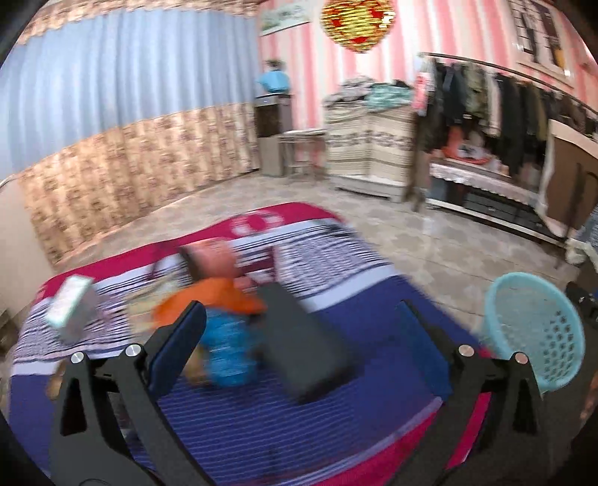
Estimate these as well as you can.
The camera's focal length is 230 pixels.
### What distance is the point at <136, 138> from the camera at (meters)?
Maybe 1.67 meters.

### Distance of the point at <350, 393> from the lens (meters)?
The point at <350, 393> sits about 0.18 meters away.

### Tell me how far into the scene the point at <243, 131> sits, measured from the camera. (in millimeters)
Depth: 2619 millimeters.

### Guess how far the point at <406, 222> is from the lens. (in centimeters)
157 centimeters.

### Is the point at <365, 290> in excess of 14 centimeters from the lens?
yes

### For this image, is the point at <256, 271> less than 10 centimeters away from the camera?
no

